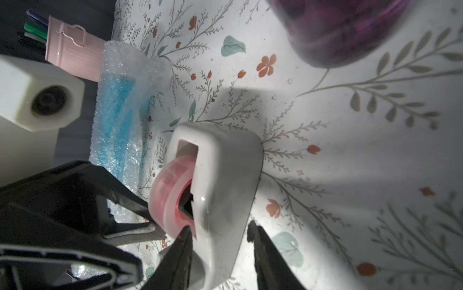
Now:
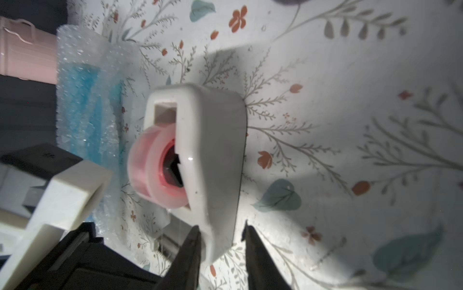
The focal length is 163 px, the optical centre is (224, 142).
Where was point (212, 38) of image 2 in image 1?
[239, 77]
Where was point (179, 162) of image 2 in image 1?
[192, 200]
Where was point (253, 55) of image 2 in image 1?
[276, 105]
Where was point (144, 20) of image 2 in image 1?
[179, 42]
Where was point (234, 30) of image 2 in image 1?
[260, 75]
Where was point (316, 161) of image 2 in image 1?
[324, 227]
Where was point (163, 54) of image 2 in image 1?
[192, 79]
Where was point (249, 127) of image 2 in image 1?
[263, 173]
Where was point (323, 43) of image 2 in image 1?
[347, 112]
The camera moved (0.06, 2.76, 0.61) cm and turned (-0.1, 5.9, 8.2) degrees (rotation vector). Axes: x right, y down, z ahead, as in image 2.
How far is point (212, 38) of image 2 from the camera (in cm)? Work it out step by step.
Match in image 1: (239, 77)
Lens distortion: small, but non-square pixels can throw off triangulation
Depth by eye: about 13.6 cm
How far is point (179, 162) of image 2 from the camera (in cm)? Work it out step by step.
Match in image 1: (192, 200)
Lens distortion: small
With the camera's turn undone = (192, 200) rotated by (0.1, -5.9, -8.2) degrees = (183, 206)
Shift in y = 206 - 162 = 44 px
Pixels from centre = 206 - 142 = 64 px
Depth = (focal length * move down - pixels from centre * move ahead) / shift = (163 * 2.76 - 64 * 0.61) / 44 = (449.88 - 39.04) / 44 = 410.84 / 44 = 9.3 cm
